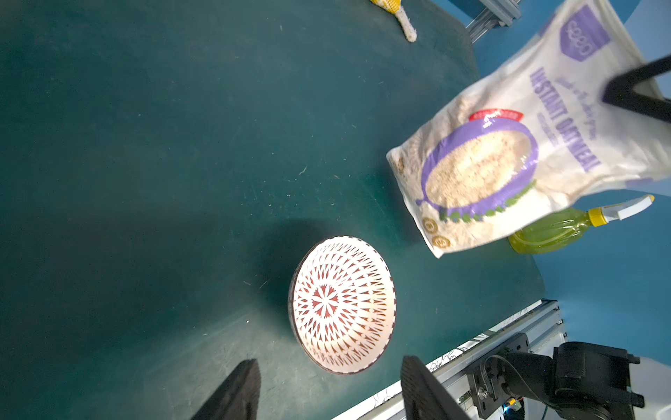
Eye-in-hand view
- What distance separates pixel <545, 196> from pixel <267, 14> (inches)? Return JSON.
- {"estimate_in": 14.4}
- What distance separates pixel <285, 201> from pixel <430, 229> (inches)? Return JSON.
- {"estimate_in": 6.9}
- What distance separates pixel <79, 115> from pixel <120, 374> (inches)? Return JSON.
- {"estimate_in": 7.3}
